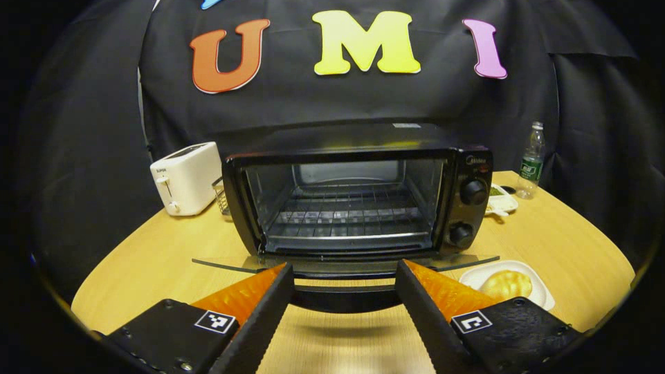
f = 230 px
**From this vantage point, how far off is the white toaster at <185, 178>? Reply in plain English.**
The distance from the camera to the white toaster at <185, 178> is 395 millimetres.

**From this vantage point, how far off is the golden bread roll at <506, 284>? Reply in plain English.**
The distance from the camera to the golden bread roll at <506, 284> is 170 millimetres.

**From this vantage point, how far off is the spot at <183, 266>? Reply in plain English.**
The distance from the camera to the spot at <183, 266> is 284 millimetres.

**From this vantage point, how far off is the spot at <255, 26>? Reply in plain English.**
The distance from the camera to the spot at <255, 26> is 478 millimetres.

